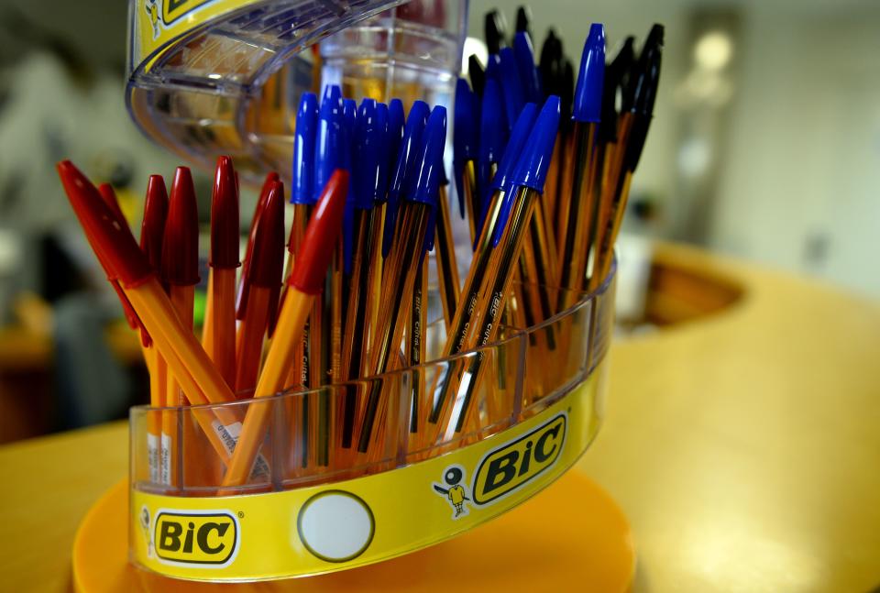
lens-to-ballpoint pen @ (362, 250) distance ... 0.361 meters
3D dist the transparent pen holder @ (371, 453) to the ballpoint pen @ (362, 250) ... 0.076 meters
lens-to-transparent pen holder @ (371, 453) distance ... 0.368 meters
